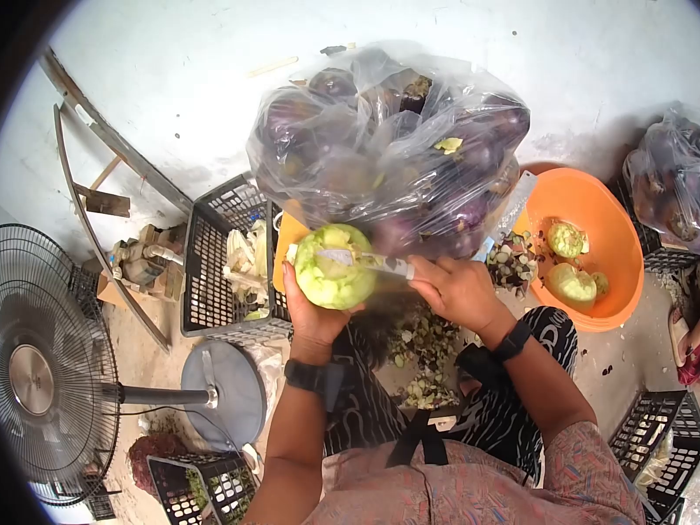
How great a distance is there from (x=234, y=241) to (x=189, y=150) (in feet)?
1.302

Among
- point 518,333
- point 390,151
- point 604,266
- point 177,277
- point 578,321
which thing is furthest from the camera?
point 177,277

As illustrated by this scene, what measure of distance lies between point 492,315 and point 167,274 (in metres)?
1.174

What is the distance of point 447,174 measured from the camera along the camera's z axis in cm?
32.5

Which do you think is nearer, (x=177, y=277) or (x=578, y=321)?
(x=578, y=321)

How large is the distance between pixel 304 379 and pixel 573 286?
701 mm

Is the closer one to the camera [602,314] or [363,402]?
[363,402]

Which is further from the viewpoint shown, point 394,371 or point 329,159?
point 394,371

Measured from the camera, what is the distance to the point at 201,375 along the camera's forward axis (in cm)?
78.3

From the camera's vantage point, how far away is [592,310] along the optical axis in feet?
1.777

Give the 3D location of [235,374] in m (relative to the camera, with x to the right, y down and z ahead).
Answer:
(-0.402, 0.370, 0.802)

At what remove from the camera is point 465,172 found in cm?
32.7

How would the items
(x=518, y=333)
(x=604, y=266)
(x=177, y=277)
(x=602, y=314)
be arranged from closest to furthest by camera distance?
(x=518, y=333) → (x=602, y=314) → (x=604, y=266) → (x=177, y=277)

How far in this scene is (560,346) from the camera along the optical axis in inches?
10.97

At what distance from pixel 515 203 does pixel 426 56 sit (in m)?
0.386

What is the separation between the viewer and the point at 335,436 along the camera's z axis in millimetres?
354

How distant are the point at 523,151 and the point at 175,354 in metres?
1.548

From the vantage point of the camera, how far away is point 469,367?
1.041ft

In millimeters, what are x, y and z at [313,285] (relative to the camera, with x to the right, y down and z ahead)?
(-44, 27, 318)

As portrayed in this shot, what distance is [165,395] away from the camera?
0.599m

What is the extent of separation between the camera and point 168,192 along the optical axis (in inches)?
34.91

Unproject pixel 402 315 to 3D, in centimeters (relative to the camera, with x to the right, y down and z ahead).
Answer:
(16.0, 16.3, 80.3)

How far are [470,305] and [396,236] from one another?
0.521 feet
